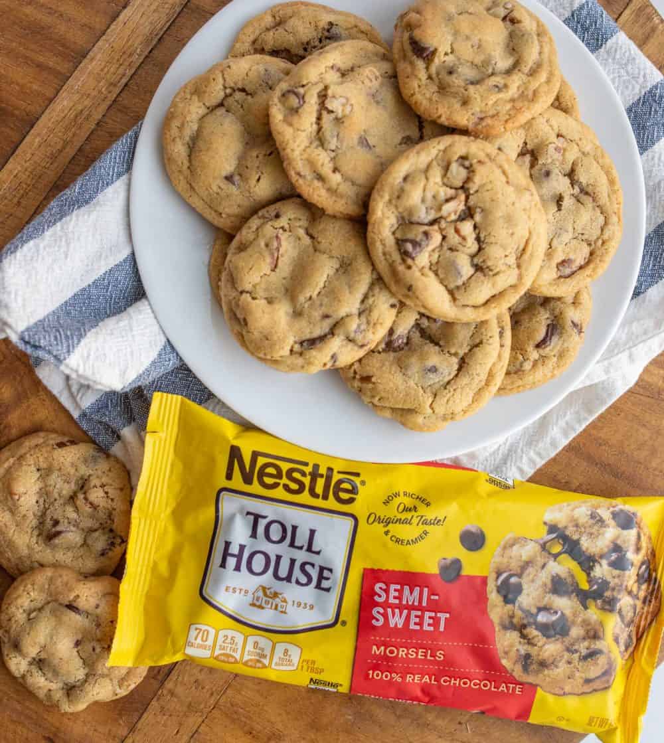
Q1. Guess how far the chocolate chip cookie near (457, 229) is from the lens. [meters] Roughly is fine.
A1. 0.45 meters

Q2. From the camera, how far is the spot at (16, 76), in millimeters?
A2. 527 millimeters

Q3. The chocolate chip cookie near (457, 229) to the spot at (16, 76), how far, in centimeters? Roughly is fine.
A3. 23 centimeters

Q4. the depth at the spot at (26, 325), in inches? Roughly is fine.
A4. 19 inches

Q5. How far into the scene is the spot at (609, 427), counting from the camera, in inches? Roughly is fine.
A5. 22 inches

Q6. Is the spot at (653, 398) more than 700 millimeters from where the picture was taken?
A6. no

